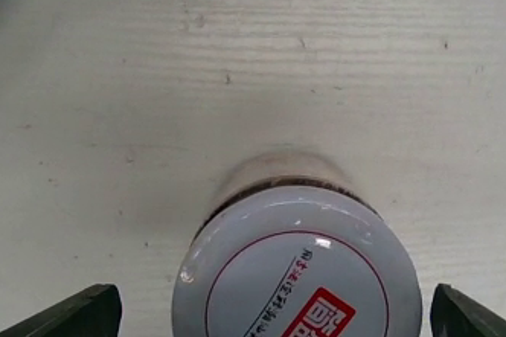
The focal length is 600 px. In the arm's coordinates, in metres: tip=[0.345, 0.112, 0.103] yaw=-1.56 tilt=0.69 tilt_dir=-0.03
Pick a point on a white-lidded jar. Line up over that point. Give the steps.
White-lidded jar: at (299, 327)
Spot straight below the gripper: (274, 302)
Gap right in the picture ~ 0.007 m
Gap up in the picture ~ -0.003 m
Picture right, in the arm's axes = (cos(yaw), sin(yaw)) = (cos(-1.56), sin(-1.56)) = (0.011, -1.000)
Picture up, in the arm's axes = (-sin(yaw), cos(yaw)) = (1.000, 0.011)
Move = gap right * picture right + gap up * picture up = 0.007 * (0.011, -1.000) + (-0.003) * (1.000, 0.011) = (-0.003, -0.007) m
New position = tip + move = (0.345, 0.112) + (-0.003, -0.007) = (0.342, 0.105) m
Distance to move = sqrt((-0.003)**2 + (-0.007)**2) = 0.008 m
Lined up to begin with (within 0.02 m)? 0.008 < 0.02, so yes
